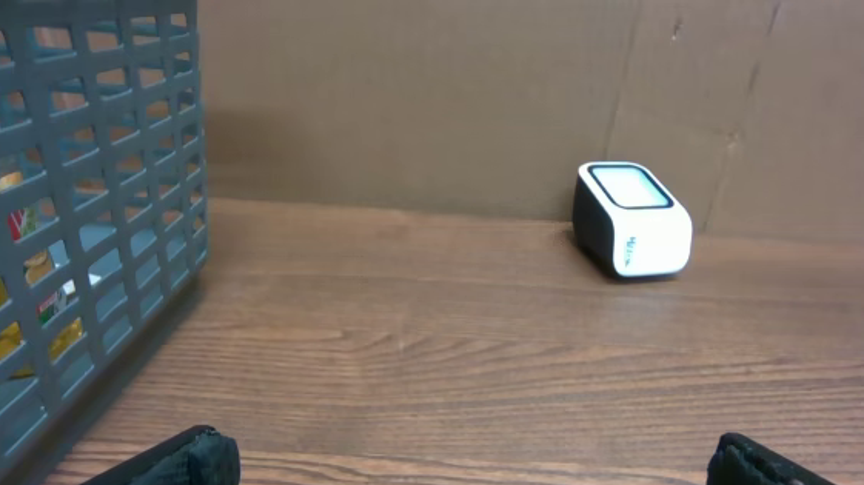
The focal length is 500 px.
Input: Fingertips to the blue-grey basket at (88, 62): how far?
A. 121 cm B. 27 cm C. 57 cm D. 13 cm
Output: B
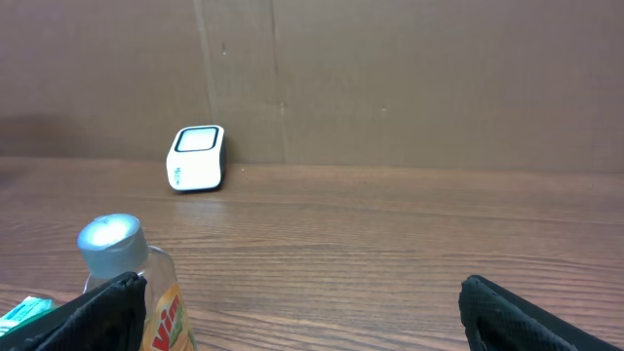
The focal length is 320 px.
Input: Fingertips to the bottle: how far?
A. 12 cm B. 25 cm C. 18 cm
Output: A
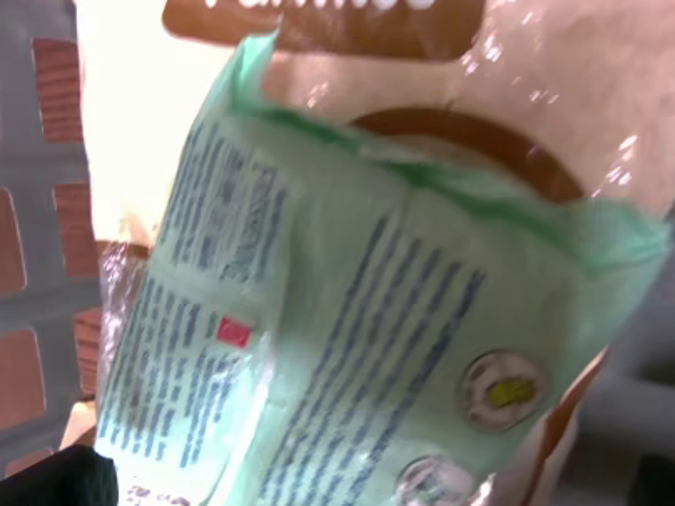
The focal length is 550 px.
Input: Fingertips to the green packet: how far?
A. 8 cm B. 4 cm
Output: B
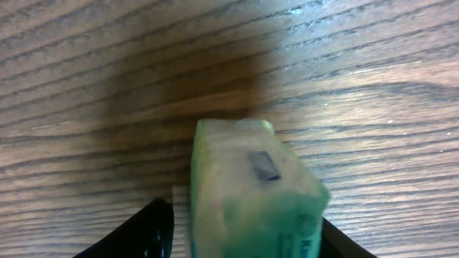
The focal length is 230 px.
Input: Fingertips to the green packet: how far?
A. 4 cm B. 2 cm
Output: A
